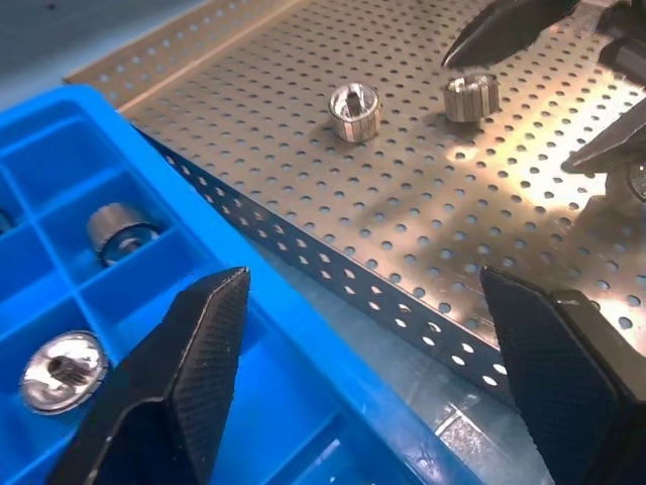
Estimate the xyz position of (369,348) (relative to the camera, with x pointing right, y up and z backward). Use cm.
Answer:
(2.3, -5.0, -19.5)

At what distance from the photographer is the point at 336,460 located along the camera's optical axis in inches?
6.03

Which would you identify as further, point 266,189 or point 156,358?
point 266,189

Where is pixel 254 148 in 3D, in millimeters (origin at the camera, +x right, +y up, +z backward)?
(-50, 72, -292)

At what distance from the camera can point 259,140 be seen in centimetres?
29.5

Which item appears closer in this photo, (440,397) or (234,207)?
(440,397)

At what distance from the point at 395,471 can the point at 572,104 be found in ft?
0.964

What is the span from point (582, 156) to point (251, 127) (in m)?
0.221

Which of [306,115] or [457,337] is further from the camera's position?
[306,115]

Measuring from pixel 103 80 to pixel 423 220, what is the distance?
0.892 feet

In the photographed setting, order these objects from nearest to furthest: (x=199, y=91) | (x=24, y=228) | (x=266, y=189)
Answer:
(x=24, y=228) < (x=266, y=189) < (x=199, y=91)

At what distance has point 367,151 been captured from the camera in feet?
0.913

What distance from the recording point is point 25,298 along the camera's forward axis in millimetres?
206

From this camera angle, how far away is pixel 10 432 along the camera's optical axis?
0.157 m

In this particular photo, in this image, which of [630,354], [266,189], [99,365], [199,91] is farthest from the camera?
[199,91]

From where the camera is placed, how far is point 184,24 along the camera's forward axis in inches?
13.42

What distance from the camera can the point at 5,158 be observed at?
217 millimetres

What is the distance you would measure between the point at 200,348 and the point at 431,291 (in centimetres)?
16.1

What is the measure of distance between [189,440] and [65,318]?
144 millimetres

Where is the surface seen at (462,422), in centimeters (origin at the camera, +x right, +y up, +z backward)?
(6.1, -7.8, -17.2)

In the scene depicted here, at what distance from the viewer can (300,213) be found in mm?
251

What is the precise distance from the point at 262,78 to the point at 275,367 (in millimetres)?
257

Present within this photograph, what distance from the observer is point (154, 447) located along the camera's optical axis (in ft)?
0.196
